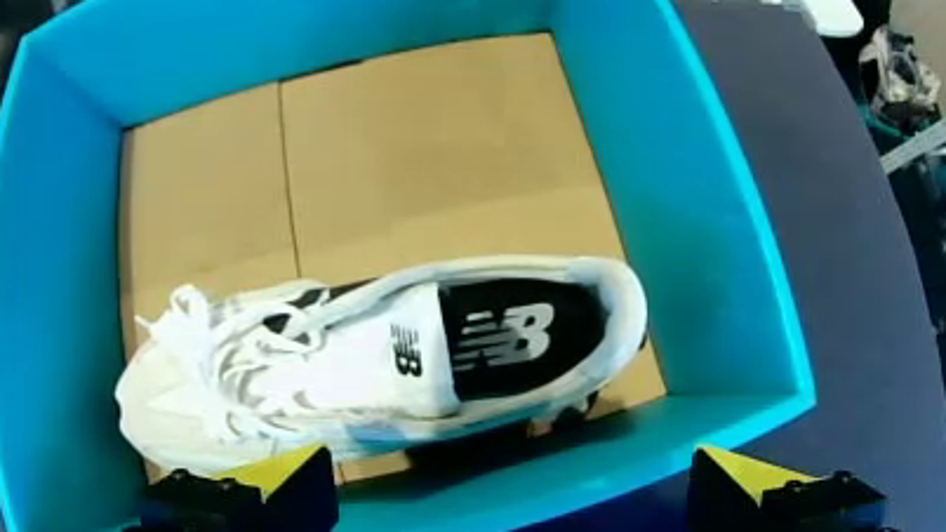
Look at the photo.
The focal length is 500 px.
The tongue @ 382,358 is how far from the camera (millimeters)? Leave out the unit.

191

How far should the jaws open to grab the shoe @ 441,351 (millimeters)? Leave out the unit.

68

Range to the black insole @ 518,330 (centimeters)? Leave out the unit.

25.9

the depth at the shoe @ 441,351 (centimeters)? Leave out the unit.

18.7

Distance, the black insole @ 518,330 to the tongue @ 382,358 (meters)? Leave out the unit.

0.087

